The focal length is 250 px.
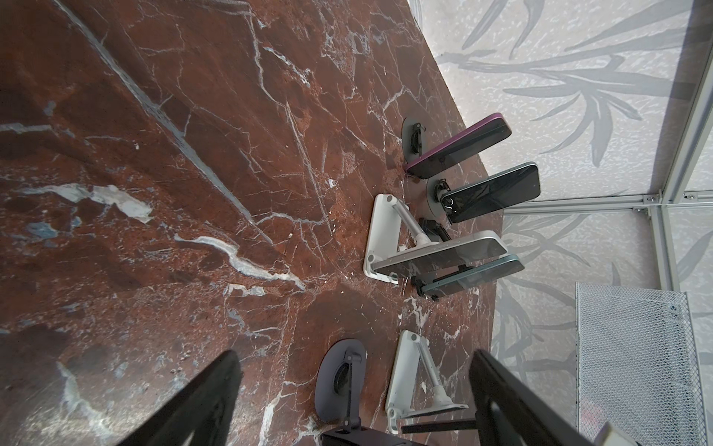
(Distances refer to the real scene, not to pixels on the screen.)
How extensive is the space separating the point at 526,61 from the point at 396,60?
299 mm

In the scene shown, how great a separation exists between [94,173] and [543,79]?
0.709 m

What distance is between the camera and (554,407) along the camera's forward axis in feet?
2.151

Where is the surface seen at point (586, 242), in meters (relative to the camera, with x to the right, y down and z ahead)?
(0.700, 0.056, 0.755)

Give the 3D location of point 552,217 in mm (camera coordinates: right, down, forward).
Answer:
(662, -16, 837)

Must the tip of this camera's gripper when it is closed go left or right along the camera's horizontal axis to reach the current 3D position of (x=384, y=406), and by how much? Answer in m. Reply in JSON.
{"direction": "right", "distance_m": 0.044}

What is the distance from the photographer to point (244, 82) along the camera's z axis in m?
0.223

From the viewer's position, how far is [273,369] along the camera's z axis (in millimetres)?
238

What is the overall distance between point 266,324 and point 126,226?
0.130 meters

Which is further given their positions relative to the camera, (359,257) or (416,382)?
(416,382)

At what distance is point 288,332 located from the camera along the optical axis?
0.823 ft

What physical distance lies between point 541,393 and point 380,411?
23.80 inches

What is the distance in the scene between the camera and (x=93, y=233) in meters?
0.154

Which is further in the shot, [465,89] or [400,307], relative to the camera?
[465,89]

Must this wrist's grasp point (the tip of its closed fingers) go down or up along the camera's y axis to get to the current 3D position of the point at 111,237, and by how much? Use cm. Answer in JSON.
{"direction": "up", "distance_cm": 4.2}

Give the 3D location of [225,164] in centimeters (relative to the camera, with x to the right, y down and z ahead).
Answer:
(-10.9, -4.5, 21.1)

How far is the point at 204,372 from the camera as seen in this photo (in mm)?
79

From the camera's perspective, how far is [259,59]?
0.234m

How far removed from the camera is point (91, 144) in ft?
0.504

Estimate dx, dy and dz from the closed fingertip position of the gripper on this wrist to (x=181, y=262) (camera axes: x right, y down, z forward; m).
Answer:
(-0.129, -0.023, 0.092)

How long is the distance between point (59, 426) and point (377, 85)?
0.423 metres

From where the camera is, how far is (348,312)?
31.3 cm

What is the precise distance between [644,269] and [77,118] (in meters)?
1.071

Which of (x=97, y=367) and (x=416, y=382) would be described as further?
(x=416, y=382)

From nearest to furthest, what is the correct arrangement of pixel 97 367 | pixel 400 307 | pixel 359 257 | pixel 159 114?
pixel 97 367 < pixel 159 114 < pixel 359 257 < pixel 400 307

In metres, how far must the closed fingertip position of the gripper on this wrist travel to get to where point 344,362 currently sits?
0.234

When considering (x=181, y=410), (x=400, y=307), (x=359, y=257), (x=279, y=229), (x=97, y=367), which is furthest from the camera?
(x=400, y=307)
